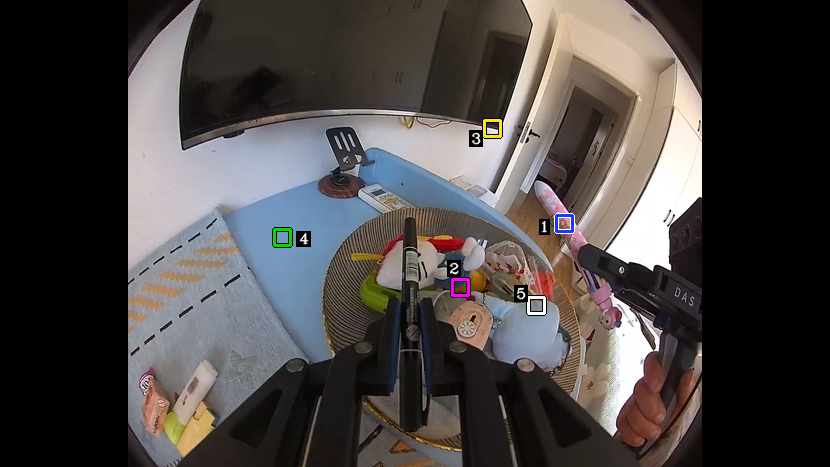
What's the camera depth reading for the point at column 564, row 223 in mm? 151 millimeters
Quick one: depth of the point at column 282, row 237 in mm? 275 millimeters
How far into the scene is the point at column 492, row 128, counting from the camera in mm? 684 millimeters
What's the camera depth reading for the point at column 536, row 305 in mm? 147 millimeters
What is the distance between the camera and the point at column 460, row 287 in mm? 191 millimeters
